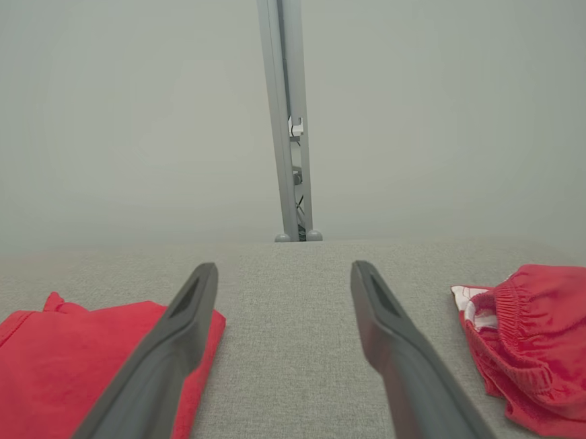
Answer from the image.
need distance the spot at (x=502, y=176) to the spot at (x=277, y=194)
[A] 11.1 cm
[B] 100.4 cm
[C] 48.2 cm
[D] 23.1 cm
[C]

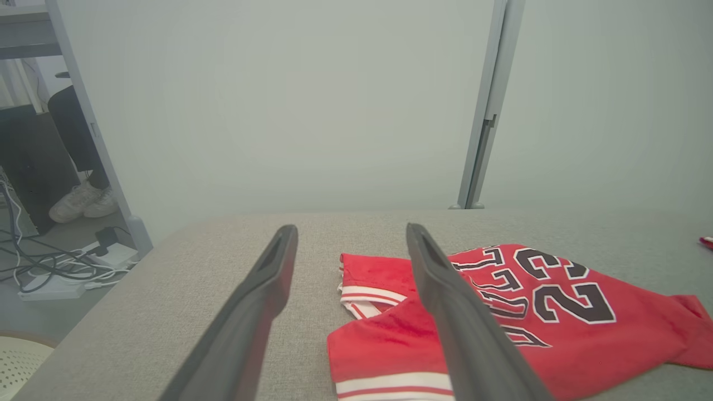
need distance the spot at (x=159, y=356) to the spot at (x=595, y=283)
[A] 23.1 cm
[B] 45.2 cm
[B]

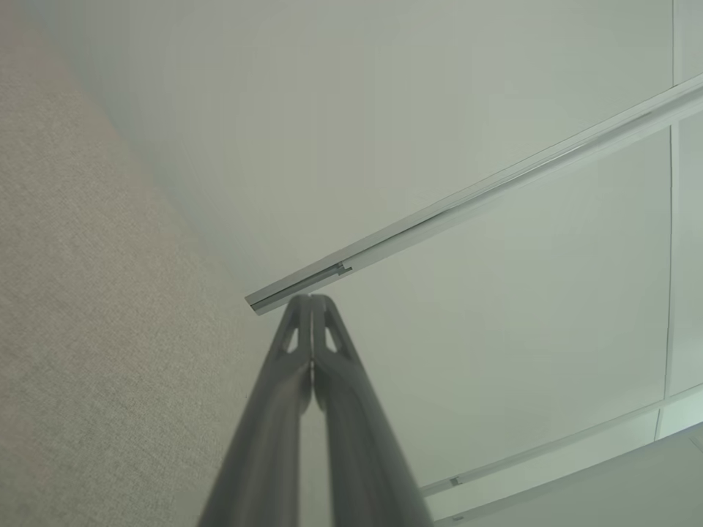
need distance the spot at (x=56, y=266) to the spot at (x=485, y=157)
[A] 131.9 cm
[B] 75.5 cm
[B]

